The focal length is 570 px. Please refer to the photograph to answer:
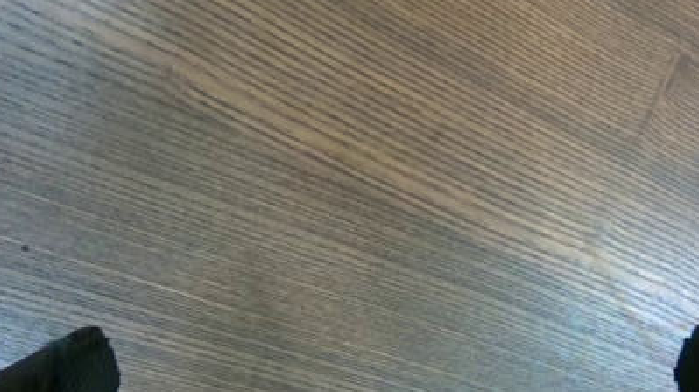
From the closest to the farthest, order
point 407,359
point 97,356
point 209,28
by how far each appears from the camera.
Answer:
point 97,356 → point 209,28 → point 407,359

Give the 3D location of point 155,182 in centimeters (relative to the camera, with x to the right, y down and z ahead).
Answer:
(-6.0, -0.4, 18.4)

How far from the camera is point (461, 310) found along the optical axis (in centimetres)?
20.7

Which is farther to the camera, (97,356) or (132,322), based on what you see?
(132,322)

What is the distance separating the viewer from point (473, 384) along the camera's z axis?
0.21 m

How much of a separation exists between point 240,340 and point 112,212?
0.190 ft

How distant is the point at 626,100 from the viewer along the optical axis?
0.21 metres

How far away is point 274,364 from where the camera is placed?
0.20 m

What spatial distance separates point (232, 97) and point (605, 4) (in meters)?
0.14

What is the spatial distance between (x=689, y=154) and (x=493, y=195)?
86mm

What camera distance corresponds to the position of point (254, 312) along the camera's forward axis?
0.640 ft

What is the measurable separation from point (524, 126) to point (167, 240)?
5.05 inches

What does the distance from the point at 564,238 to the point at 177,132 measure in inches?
5.62

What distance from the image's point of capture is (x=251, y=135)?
0.19m

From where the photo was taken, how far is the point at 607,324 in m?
0.22

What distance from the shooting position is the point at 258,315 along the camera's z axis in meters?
0.20

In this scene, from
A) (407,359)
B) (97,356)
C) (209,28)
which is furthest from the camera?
(407,359)

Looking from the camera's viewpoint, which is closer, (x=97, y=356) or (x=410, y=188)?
(x=97, y=356)

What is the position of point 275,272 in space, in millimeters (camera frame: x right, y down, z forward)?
(-24, 25, 194)

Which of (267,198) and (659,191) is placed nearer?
(267,198)

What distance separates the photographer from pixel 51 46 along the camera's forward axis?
0.17 metres

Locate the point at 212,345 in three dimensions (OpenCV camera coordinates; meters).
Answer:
(-0.044, 0.049, 0.194)

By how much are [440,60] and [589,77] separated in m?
0.06
